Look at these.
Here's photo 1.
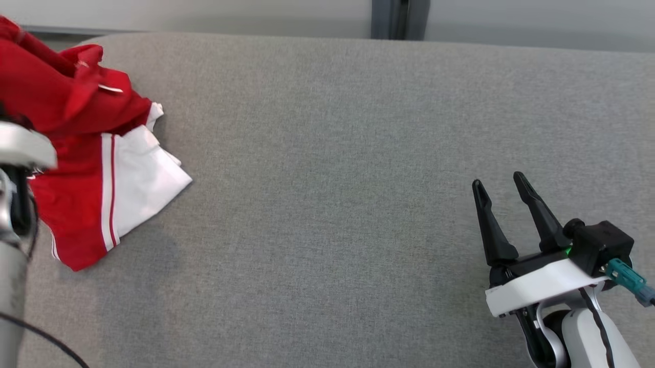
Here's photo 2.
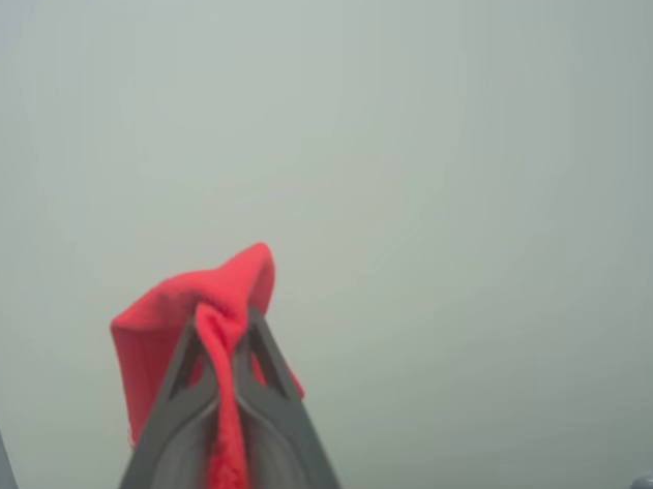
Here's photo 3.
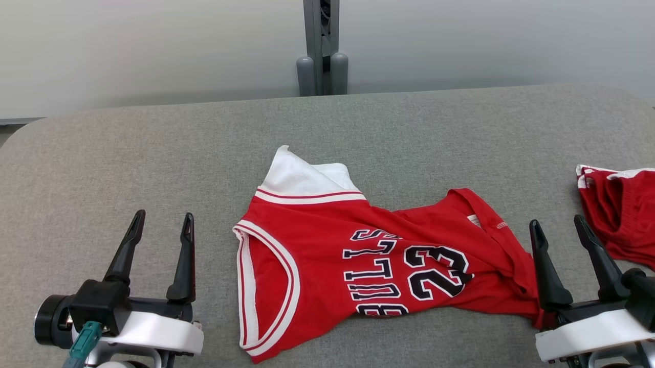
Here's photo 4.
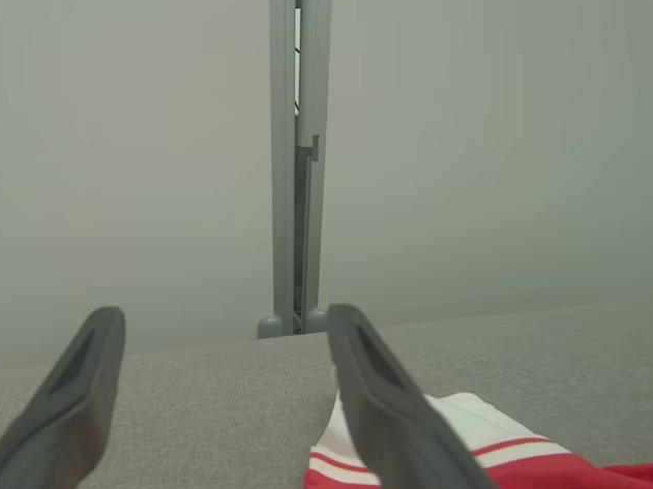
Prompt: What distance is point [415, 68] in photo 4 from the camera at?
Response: 699 mm.

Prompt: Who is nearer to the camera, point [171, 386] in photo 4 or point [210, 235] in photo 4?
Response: Point [171, 386] in photo 4.

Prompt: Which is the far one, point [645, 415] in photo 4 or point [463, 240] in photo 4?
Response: Point [463, 240] in photo 4.

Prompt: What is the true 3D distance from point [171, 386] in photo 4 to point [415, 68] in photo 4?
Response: 516 mm.

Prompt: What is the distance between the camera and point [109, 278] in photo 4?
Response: 675 mm.

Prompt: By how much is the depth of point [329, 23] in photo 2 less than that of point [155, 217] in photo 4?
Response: 117 mm.

